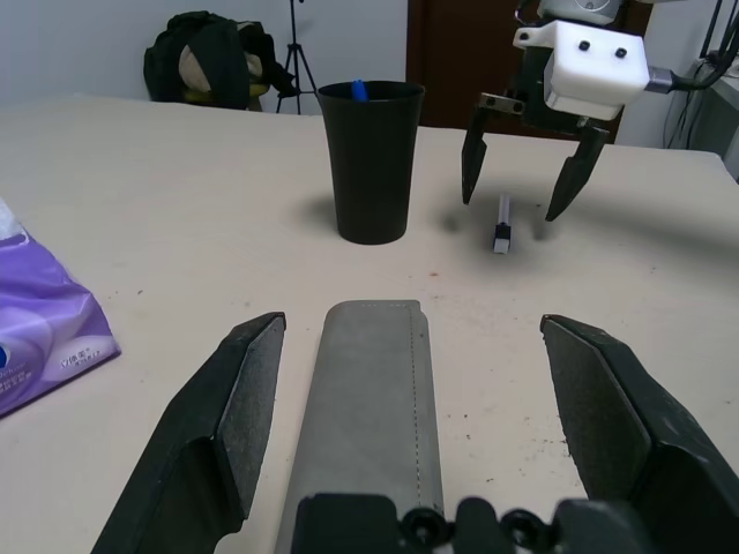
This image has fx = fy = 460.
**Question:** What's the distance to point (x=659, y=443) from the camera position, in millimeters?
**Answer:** around 72 millimeters

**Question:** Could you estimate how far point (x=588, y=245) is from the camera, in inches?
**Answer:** around 14.4 inches

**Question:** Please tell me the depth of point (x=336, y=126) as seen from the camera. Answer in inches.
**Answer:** around 12.6 inches

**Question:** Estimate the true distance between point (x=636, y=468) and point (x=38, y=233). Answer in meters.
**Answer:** around 0.469 meters

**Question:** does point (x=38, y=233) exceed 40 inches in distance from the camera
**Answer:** no

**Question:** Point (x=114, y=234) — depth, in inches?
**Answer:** around 15.3 inches

